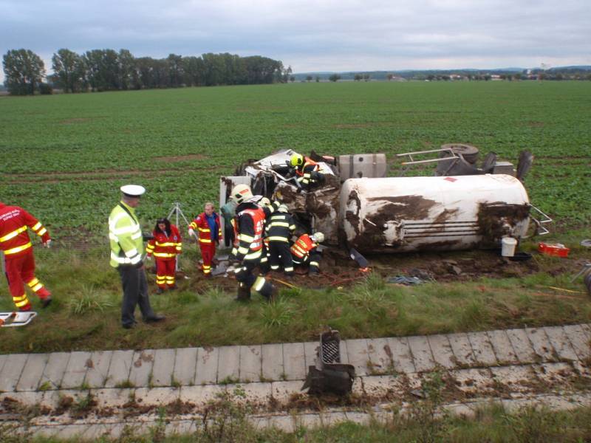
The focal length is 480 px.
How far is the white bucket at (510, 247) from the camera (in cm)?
819.5
